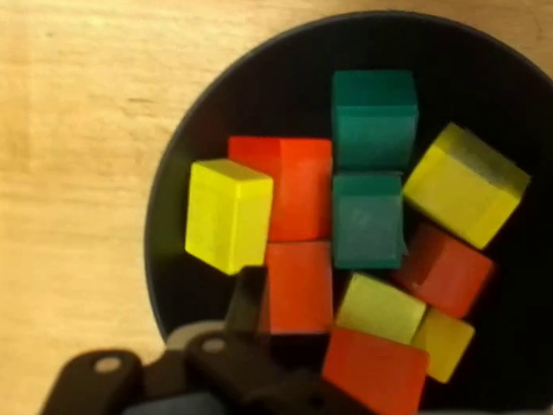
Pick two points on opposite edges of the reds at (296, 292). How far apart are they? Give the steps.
Real size: about 3.8 cm
Opposite edges: (296, 242), (296, 334)
Size in pixels = 334 - 242 = 92 px
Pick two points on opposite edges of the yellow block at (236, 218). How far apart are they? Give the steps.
Real size: about 3.2 cm
Opposite edges: (187, 212), (269, 222)
Size in pixels = sqrt((269 - 187)^2 + (222 - 212)^2) = 83 px
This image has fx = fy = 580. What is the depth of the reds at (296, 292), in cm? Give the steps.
Depth = focal length * real size / size in pixels = 580 * 3.8 / 92 = 24.0 cm
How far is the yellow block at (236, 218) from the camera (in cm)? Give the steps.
Depth = focal length * real size / size in pixels = 580 * 3.2 / 83 = 22.4 cm
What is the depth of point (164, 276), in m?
0.213
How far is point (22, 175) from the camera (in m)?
0.268
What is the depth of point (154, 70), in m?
0.260
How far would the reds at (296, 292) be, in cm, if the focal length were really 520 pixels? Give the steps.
Depth = focal length * real size / size in pixels = 520 * 3.8 / 92 = 21.5 cm
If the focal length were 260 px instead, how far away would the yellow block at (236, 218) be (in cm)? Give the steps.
Depth = focal length * real size / size in pixels = 260 * 3.2 / 83 = 10.0 cm
